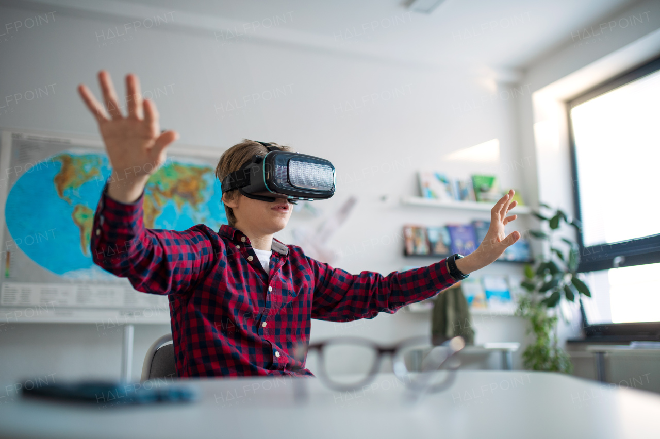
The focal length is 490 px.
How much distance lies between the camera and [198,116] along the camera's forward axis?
367 centimetres

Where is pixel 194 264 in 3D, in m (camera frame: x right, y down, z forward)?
(-0.35, 0.12, 1.25)

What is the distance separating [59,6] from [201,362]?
3.23 meters

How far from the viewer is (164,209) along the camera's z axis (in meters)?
3.28

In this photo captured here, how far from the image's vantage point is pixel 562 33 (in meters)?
4.11

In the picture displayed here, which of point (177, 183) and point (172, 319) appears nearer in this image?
point (172, 319)

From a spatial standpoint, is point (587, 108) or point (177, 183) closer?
point (177, 183)

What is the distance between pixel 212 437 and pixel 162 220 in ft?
9.83

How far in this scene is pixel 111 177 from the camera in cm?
85

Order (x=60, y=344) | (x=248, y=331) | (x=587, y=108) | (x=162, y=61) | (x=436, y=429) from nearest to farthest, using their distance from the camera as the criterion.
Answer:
(x=436, y=429) < (x=248, y=331) < (x=60, y=344) < (x=162, y=61) < (x=587, y=108)

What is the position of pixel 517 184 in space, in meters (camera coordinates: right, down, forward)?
(1.77, -0.33, 4.64)

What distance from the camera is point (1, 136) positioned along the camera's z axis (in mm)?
3033

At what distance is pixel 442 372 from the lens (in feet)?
3.13

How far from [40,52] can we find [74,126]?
56 centimetres

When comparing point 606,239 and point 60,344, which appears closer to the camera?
point 60,344

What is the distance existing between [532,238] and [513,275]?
0.40 m

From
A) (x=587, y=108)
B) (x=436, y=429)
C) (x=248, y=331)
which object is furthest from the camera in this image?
(x=587, y=108)

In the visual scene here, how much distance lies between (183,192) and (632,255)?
3465mm

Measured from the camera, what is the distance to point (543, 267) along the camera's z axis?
12.9 ft

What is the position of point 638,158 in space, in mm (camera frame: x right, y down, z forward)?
(2465, -485, 3928)

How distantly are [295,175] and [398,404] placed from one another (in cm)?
77

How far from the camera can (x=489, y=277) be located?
4.20 meters

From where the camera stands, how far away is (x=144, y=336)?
326 cm
